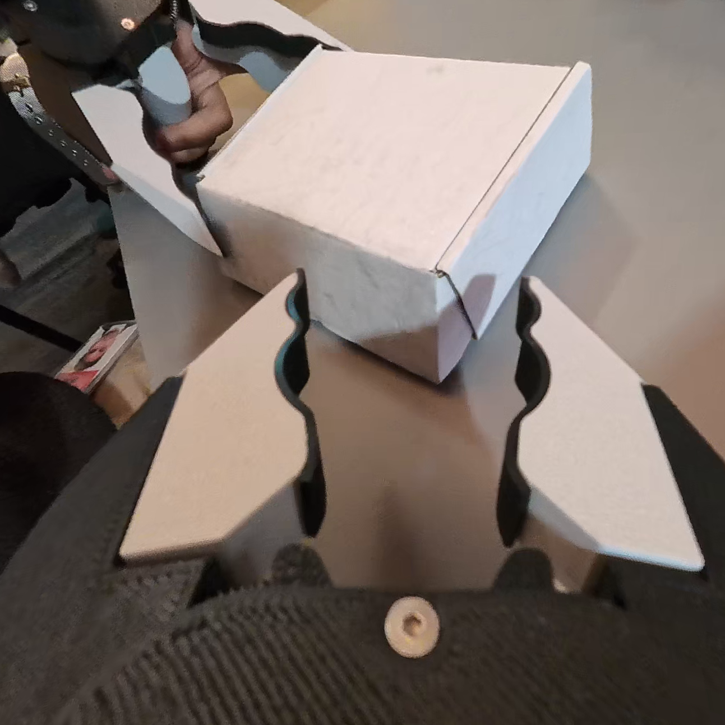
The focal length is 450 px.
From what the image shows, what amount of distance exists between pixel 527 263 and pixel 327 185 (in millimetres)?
93

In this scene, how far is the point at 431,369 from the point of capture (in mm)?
178

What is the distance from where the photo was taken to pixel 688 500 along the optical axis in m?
0.065

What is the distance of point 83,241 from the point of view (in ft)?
6.015

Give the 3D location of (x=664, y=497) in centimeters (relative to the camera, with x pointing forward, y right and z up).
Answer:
(6.6, 4.6, -2.0)

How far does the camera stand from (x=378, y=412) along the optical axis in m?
0.192

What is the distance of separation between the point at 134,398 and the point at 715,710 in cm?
38.6

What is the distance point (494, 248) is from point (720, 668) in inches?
5.24

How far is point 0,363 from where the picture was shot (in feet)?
5.403

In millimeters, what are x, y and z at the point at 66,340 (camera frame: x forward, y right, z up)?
(1057, -624, 59)

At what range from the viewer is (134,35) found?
0.227 metres

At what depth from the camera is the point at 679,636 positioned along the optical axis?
52mm

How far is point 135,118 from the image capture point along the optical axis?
0.737 ft

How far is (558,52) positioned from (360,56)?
122mm

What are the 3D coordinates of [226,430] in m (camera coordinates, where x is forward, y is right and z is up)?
(0.084, -0.023, -0.011)

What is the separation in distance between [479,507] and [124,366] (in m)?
0.337

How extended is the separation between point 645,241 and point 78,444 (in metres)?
0.338

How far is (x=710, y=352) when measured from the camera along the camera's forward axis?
0.145 m
